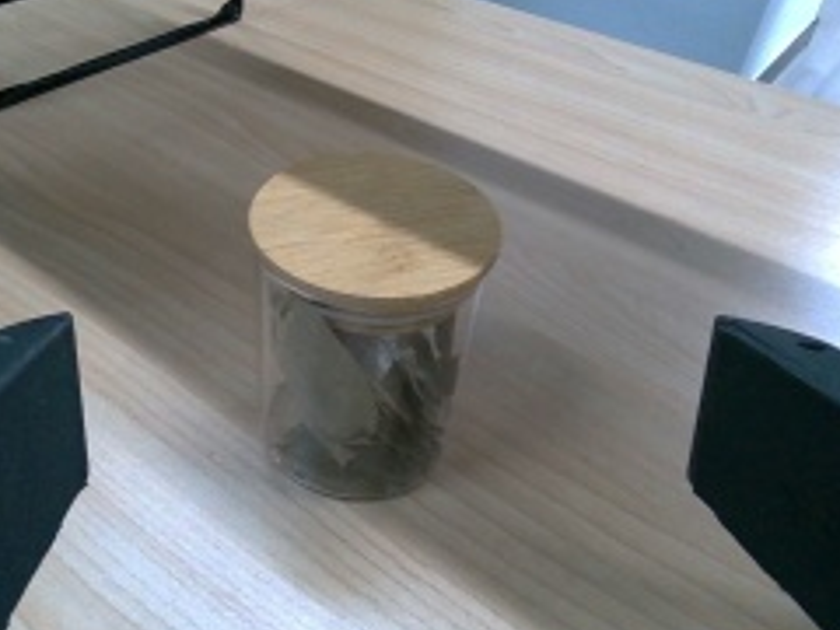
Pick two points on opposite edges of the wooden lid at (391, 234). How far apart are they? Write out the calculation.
True size ≈ 6.4 cm
Edge pixels: (253, 234), (498, 234)
Size in pixels = 498 − 253 = 245 px
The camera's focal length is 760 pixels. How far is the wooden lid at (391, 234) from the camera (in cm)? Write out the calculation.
Depth = focal length × true size ÷ size in pixels = 760 × 6.4 ÷ 245 = 19.9 cm
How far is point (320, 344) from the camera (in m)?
0.198
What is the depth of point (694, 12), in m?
1.609
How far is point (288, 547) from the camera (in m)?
0.224
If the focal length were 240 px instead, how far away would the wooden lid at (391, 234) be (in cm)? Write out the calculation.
Depth = focal length × true size ÷ size in pixels = 240 × 6.4 ÷ 245 = 6.3 cm
